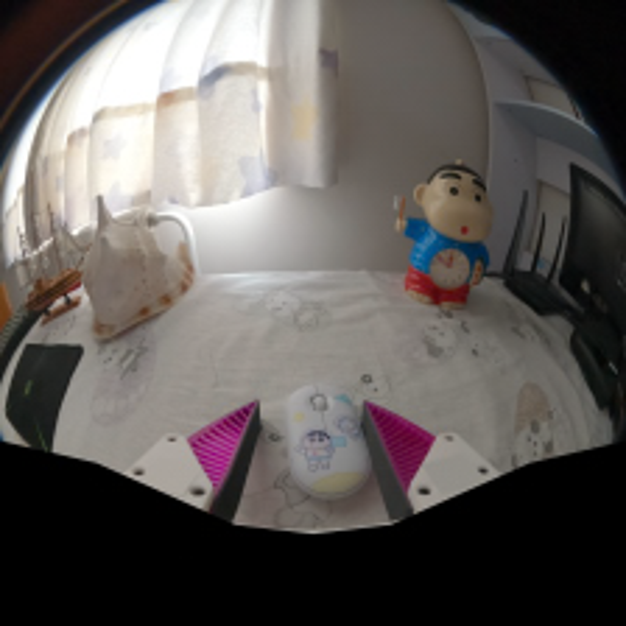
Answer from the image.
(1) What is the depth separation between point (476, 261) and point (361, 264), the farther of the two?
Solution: 37.4 cm
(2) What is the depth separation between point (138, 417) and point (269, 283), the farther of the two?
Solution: 21.3 cm
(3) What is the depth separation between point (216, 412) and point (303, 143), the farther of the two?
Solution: 24.7 cm
